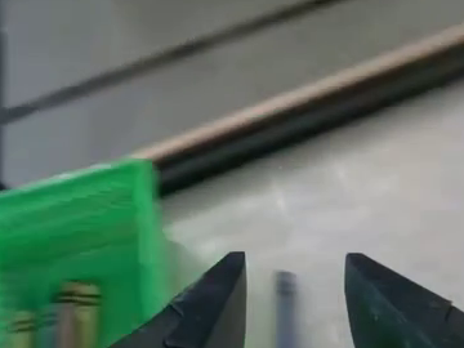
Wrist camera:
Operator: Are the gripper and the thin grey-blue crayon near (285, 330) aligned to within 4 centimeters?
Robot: No.
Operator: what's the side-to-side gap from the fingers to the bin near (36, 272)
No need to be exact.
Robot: 6 inches left.
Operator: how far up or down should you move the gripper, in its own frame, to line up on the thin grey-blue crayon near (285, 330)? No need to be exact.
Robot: 3 inches down.
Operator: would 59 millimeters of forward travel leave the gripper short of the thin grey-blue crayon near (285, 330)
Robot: Yes.
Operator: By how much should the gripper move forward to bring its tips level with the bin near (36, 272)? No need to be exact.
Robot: Approximately 5 inches.
